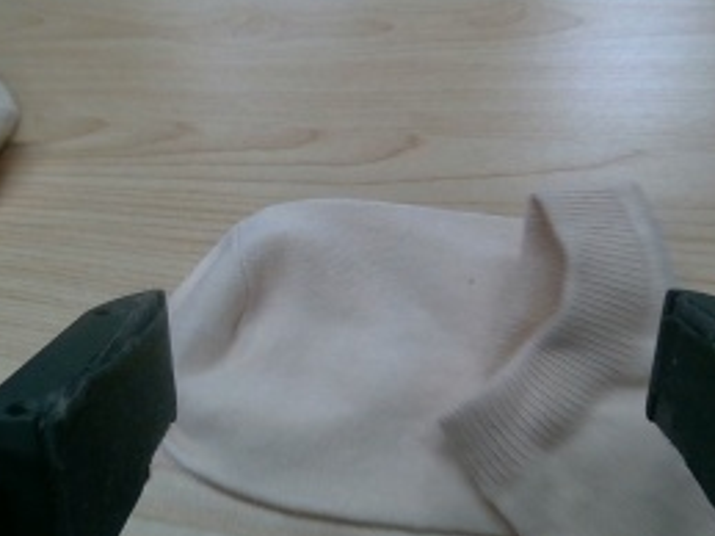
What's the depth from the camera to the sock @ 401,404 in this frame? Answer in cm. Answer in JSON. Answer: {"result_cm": 14.2}
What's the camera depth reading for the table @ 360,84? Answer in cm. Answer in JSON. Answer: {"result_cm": 21.1}
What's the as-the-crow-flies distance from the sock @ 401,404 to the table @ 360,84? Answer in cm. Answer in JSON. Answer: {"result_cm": 11.9}
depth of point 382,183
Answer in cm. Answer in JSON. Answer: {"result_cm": 18.3}
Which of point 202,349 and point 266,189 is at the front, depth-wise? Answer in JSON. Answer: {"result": "point 202,349"}
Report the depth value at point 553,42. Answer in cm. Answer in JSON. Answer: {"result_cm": 20.6}
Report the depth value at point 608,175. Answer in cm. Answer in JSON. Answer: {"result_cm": 17.0}
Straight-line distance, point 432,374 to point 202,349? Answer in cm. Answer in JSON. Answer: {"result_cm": 6.2}
